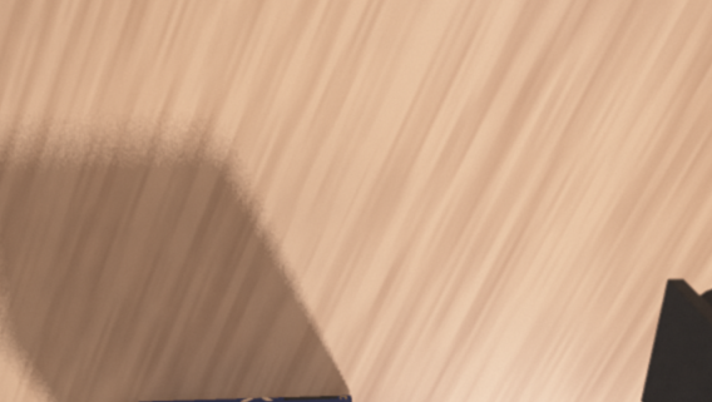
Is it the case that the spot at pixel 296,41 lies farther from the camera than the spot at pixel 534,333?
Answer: No
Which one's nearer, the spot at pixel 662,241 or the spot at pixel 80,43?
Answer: The spot at pixel 80,43
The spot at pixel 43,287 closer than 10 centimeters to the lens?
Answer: No
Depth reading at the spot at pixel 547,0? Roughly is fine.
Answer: 18 centimeters
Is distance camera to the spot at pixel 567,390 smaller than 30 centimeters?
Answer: Yes
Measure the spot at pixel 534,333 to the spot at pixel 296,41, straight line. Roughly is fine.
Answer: 11 centimeters
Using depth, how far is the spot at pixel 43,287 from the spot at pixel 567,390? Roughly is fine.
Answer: 15 centimeters
